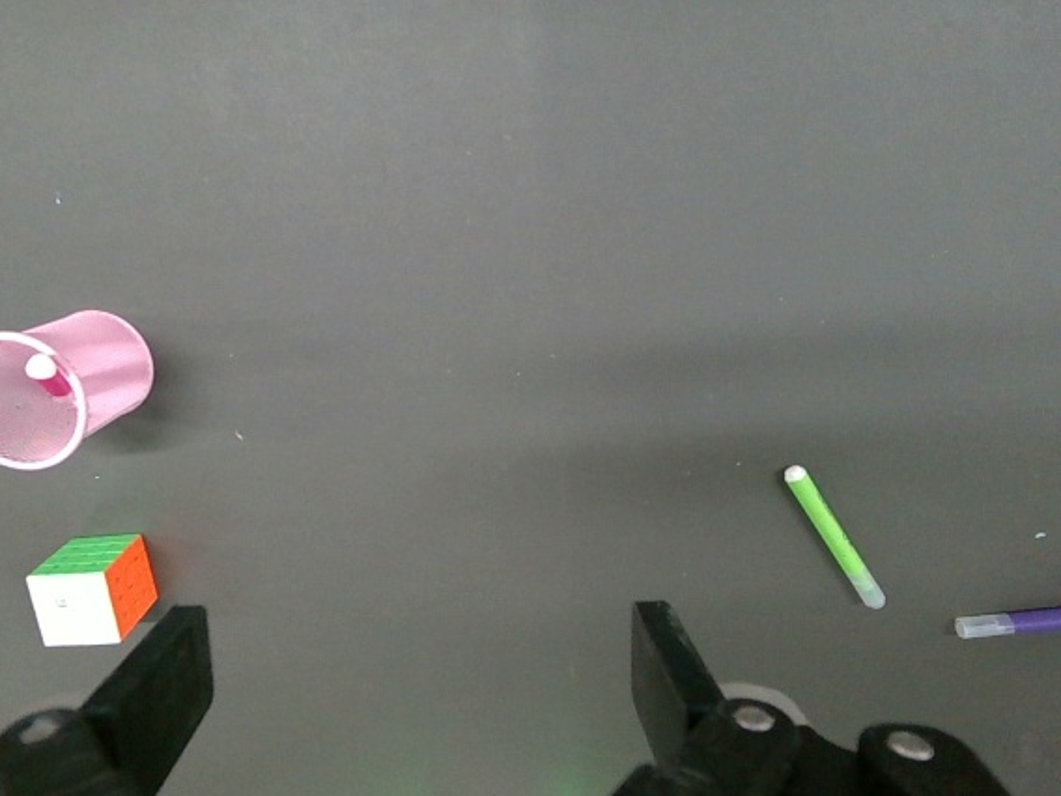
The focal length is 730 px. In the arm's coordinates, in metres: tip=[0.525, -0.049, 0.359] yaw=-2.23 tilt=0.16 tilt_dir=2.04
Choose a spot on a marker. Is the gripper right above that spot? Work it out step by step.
Marker: pixel (796, 479)
Spot straight below the gripper: (489, 345)
Offset right in the image ≈ 0.221 m
Offset up in the image ≈ -0.098 m
Image right, in the arm's axes = (cos(yaw), sin(yaw)) = (cos(-2.23), sin(-2.23)) = (-0.612, -0.790)
Image up, in the arm's axes = (-sin(yaw), cos(yaw)) = (0.790, -0.612)
Move = offset right · image right + offset up · image up = 0.221 · (-0.612, -0.790) + (-0.098) · (0.790, -0.612) = (-0.213, -0.115) m
New position = tip + move = (0.525, -0.049) + (-0.213, -0.115) = (0.312, -0.164) m
Length of the move = √((-0.213)² + (-0.115)²) = 0.242 m
Lined up (within 0.02 m)? 0.242 ≥ 0.02, so no
